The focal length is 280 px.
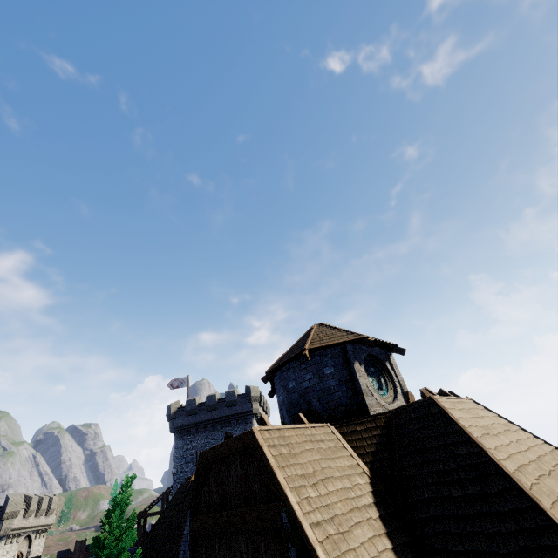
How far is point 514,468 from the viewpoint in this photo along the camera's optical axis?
6102 mm

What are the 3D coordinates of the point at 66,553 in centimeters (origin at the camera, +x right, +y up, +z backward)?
(-2466, -3185, -3241)

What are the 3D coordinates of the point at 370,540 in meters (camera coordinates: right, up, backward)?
(1.93, -5.48, -5.85)

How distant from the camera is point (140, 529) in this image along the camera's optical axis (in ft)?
102

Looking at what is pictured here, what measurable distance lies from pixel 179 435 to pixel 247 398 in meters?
9.05

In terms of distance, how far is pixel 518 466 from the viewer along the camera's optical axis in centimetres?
631

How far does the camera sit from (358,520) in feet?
20.1

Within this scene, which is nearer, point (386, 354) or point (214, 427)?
point (386, 354)

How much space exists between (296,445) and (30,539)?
157 ft

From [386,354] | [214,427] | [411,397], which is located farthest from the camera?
[214,427]

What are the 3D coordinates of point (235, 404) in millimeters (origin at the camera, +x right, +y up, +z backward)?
(-5313, -15401, -34344)

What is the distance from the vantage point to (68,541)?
7431 cm

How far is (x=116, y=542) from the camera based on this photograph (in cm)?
1412

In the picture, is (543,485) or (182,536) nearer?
(543,485)

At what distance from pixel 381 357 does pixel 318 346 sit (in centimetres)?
330

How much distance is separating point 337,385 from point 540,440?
6.52 m

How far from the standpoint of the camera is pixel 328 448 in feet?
26.3

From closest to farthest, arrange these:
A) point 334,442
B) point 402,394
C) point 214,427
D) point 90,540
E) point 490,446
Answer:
1. point 490,446
2. point 334,442
3. point 402,394
4. point 214,427
5. point 90,540

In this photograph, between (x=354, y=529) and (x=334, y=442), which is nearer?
(x=354, y=529)

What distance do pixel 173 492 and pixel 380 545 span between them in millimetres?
33316

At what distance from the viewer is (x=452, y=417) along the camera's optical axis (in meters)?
7.45

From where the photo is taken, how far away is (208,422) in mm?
33812

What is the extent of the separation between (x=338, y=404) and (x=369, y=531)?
402 centimetres
